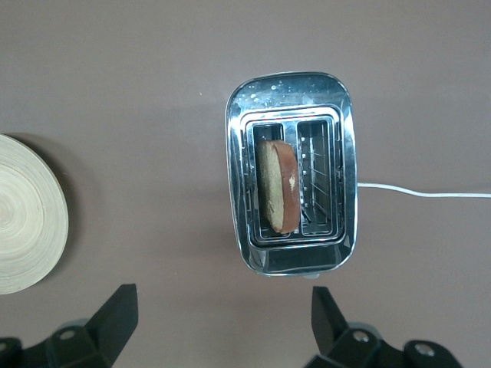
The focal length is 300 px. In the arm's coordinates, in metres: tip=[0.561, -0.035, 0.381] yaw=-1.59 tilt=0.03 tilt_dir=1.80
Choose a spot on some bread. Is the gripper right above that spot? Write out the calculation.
Bread: pixel (278, 168)
Spot straight below the gripper: (242, 213)
Gap right in the image ≈ 0.042 m
Gap up in the image ≈ 0.058 m
Image right, in the arm's axes = (cos(yaw), sin(yaw)) = (cos(-1.59), sin(-1.59)) = (-0.019, -1.000)
Image up, in the arm's axes = (-sin(yaw), cos(yaw)) = (1.000, -0.019)
Move = gap right × image right + gap up × image up = 0.042 × (-0.019, -1.000) + 0.058 × (1.000, -0.019) = (0.057, -0.043) m
New position = tip + move = (0.561, -0.035) + (0.057, -0.043) = (0.618, -0.078) m
Length of the move = √(0.057² + (-0.043)²) = 0.071 m
Lined up (within 0.02 m)? 0.071 ≥ 0.02, so no
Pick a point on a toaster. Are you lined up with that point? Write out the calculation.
Toaster: pixel (301, 109)
Spot straight below the gripper: (242, 213)
Gap right in the image ≈ 0.071 m
Gap up in the image ≈ 0.123 m
Image right, in the arm's axes = (cos(yaw), sin(yaw)) = (cos(-1.59), sin(-1.59)) = (-0.019, -1.000)
Image up, in the arm's axes = (-sin(yaw), cos(yaw)) = (1.000, -0.019)
Move = gap right × image right + gap up × image up = 0.071 × (-0.019, -1.000) + 0.123 × (1.000, -0.019) = (0.122, -0.073) m
New position = tip + move = (0.561, -0.035) + (0.122, -0.073) = (0.683, -0.108) m
Length of the move = √(0.122² + (-0.073)²) = 0.142 m
Lined up (within 0.02 m)? 0.142 ≥ 0.02, so no
